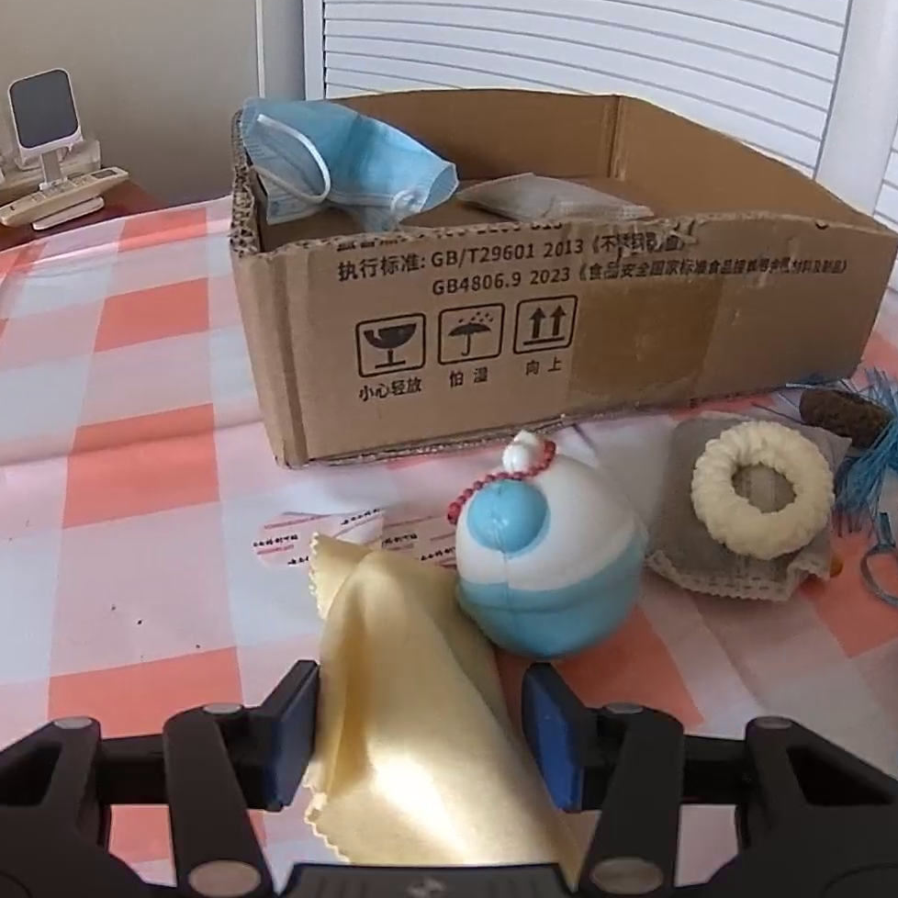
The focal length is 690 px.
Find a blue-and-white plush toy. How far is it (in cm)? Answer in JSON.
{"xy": [548, 543], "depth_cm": 14.6}
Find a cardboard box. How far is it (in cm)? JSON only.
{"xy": [456, 328], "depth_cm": 19.8}
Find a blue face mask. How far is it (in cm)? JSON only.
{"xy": [313, 153], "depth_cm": 27.0}
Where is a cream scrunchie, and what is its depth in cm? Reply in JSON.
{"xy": [757, 443], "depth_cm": 18.8}
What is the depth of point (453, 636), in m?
0.149
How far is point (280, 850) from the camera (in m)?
0.139
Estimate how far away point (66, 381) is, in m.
0.263
